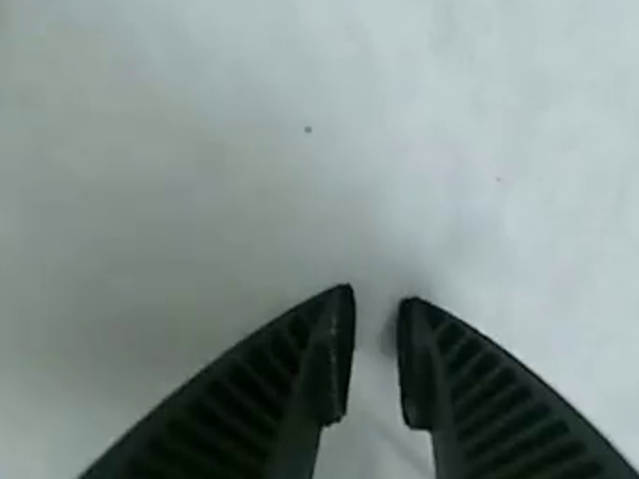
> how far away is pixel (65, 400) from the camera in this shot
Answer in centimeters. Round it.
Roughly 14cm
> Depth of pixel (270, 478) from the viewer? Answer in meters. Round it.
Roughly 0.10m
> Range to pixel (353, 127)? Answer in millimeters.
Roughly 114mm
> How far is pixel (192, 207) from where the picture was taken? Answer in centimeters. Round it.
Roughly 12cm
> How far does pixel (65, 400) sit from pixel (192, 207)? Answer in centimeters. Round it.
Roughly 4cm
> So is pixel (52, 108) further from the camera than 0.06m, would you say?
Yes
